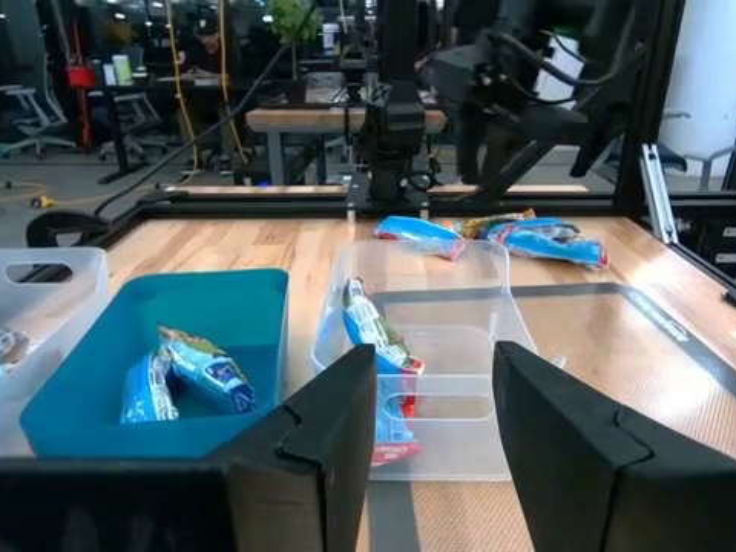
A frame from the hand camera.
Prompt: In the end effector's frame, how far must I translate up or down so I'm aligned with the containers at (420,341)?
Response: 14.3 centimetres down.

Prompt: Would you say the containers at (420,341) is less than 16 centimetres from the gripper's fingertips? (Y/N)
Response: N.

